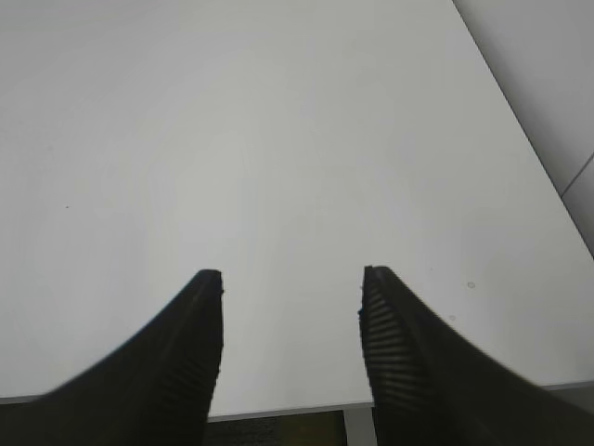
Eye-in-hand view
[request] Report the depth value at the spot at (109,400).
Options: 27 centimeters | 13 centimeters | 7 centimeters
[reply] 7 centimeters
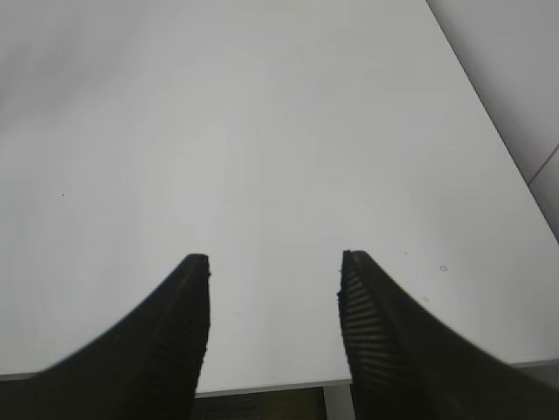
[request] Report the depth value at the spot at (245,139).
Options: 45 centimeters | 78 centimeters
[reply] 45 centimeters
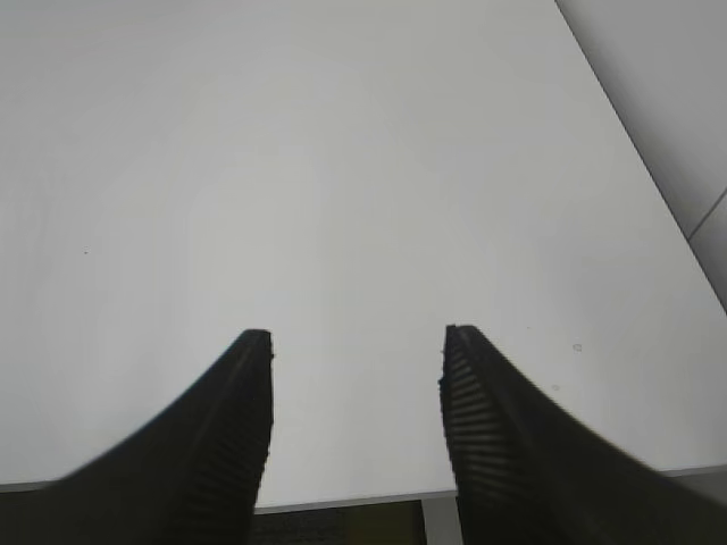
[request] Report the depth value at the spot at (237,38).
Options: 57 centimeters | 25 centimeters | 38 centimeters | 17 centimeters
[reply] 57 centimeters
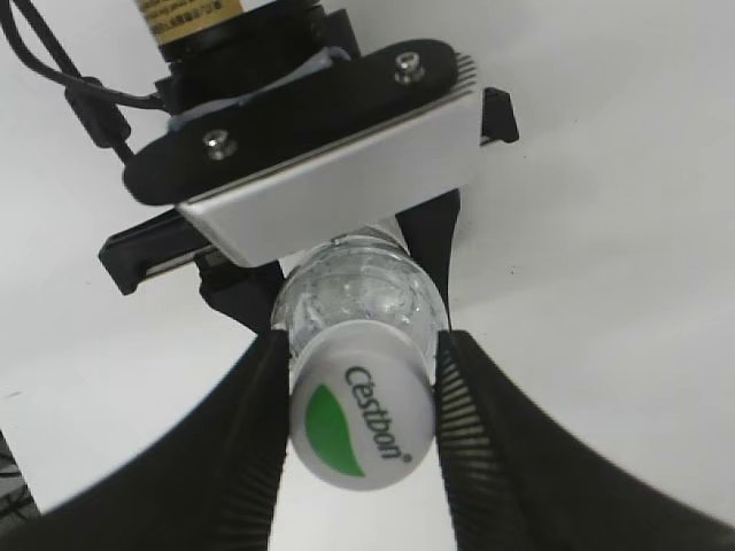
[request] Report the depth value at the spot at (140,132).
Options: 57 centimeters | 40 centimeters | 28 centimeters | 20 centimeters
[reply] 28 centimeters
